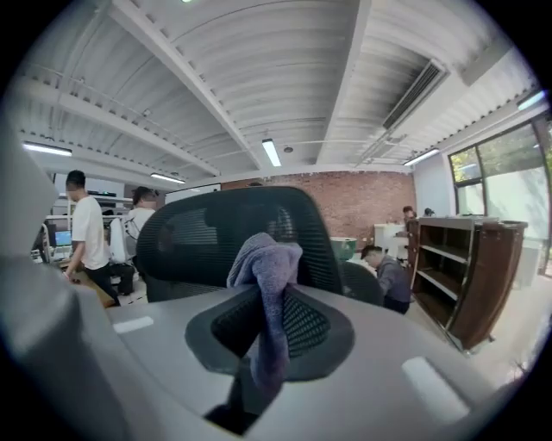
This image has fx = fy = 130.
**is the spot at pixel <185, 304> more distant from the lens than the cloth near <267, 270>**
no

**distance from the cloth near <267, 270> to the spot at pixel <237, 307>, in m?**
approx. 0.04 meters

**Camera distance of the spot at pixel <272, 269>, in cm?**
approx. 9 centimeters

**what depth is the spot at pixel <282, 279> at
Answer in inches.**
approx. 4 inches

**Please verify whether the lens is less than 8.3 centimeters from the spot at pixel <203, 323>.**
yes

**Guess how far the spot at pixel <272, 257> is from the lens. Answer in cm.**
approx. 10 centimeters

